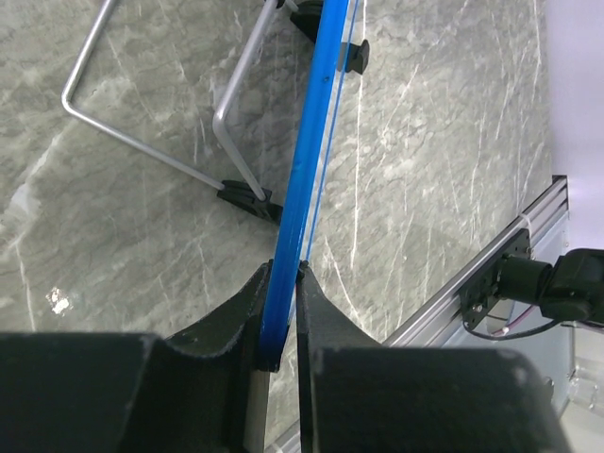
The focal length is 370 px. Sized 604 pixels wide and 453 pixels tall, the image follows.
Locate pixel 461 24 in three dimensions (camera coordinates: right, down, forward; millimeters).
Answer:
(189, -239, 427)

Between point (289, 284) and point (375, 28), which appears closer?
point (289, 284)

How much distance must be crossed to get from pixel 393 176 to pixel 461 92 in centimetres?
16.0

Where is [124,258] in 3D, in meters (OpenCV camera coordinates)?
(-0.111, 0.018, 0.232)

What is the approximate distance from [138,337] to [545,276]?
570mm

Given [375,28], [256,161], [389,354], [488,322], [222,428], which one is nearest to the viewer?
[389,354]

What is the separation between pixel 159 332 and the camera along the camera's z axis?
25.2 centimetres

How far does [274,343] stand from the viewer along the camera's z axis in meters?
0.109

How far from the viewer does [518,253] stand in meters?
0.572

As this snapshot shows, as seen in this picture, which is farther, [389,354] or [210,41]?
[210,41]

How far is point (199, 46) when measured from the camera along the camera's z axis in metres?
0.245

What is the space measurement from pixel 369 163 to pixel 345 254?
0.091 m

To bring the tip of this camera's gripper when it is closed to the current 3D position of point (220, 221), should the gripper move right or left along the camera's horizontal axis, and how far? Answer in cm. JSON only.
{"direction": "left", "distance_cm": 5.3}

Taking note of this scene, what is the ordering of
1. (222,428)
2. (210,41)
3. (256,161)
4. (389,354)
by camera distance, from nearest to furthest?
(389,354) < (222,428) < (210,41) < (256,161)

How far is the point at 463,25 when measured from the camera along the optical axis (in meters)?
0.429

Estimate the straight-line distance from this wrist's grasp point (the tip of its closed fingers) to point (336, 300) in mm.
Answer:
214

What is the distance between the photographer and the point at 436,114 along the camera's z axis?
416 mm

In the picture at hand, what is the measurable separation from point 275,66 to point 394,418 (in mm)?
289

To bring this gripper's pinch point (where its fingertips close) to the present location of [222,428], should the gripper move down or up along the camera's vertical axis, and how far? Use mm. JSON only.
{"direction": "down", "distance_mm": 19}

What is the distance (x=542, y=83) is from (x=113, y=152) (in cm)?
64.1

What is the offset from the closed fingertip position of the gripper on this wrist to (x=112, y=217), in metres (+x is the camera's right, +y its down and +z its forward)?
(-0.109, -0.025, 0.076)

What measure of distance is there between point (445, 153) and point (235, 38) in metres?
0.285

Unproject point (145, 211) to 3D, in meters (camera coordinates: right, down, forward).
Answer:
(-0.100, -0.011, 0.237)

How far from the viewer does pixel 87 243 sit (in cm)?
21.9

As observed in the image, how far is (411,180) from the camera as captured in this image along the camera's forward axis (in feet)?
1.318

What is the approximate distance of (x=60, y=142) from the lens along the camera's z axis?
8.05 inches

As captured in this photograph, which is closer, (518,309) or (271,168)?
(271,168)
